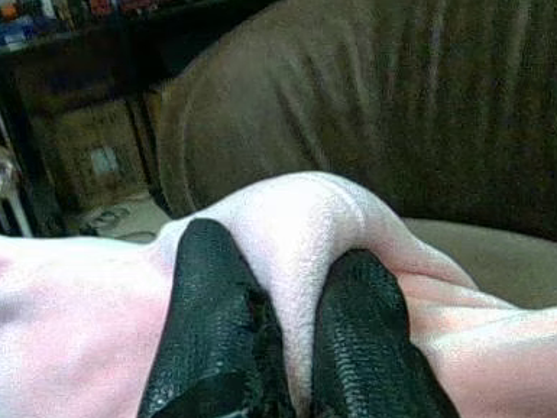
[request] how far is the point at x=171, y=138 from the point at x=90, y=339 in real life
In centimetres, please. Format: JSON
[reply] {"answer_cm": 74.3}
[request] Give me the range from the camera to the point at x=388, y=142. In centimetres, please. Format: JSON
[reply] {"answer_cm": 80.4}
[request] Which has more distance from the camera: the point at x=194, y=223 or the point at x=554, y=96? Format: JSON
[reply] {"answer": "point at x=554, y=96"}
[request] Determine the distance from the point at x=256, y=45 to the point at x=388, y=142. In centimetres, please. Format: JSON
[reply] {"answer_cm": 23.1}
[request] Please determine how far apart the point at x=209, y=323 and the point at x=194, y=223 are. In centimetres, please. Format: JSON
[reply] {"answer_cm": 3.6}
